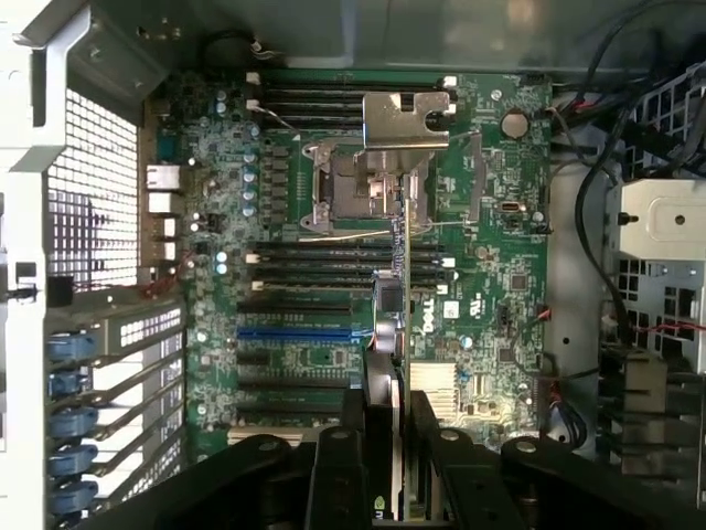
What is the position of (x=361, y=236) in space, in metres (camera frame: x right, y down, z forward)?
(0.007, -0.026, 0.338)

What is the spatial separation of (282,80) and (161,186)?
122mm

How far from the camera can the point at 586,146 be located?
0.347 meters

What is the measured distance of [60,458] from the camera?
22.1cm

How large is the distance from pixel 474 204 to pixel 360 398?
183 mm

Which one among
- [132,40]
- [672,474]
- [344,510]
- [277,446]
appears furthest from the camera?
[672,474]

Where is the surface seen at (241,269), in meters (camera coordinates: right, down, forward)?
(-0.088, 0.000, 0.343)

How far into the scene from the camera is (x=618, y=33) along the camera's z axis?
275 mm

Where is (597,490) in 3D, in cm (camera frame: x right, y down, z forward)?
(4.8, 4.3, 8.3)

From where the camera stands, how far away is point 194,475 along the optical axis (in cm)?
8.8

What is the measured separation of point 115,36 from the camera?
0.224 m

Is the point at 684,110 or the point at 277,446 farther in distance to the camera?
the point at 684,110

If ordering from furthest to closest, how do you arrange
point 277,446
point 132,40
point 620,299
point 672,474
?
point 620,299
point 672,474
point 132,40
point 277,446

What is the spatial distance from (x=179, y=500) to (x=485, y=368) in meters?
0.299

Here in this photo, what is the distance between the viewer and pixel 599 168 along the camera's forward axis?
0.956 ft

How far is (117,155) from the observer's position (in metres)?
0.277

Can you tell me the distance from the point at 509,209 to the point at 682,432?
7.14 inches

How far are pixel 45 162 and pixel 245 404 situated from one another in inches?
8.85

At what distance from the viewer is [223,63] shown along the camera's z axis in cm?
32.8

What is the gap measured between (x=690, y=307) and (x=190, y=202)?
355 millimetres

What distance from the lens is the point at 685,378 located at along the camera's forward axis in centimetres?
26.6

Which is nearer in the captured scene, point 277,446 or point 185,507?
point 185,507

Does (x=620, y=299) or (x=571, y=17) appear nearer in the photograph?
(x=571, y=17)
